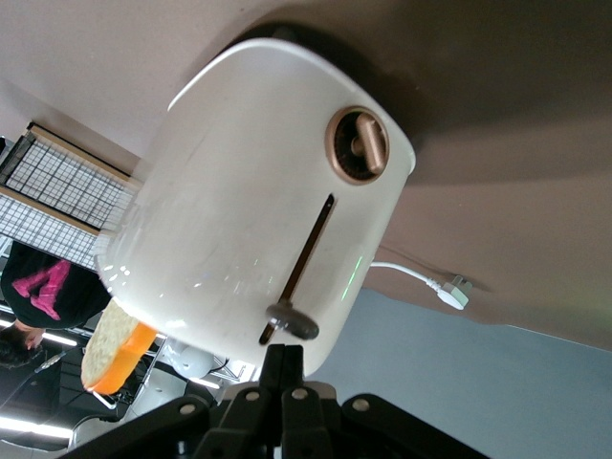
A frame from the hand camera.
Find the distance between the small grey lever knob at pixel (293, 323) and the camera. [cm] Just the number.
14.9
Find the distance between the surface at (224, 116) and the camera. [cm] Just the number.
17.5
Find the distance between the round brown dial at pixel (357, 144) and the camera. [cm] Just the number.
18.3
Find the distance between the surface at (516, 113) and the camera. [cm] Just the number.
17.9
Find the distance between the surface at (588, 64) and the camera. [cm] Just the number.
14.1
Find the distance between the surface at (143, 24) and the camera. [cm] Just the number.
24.7
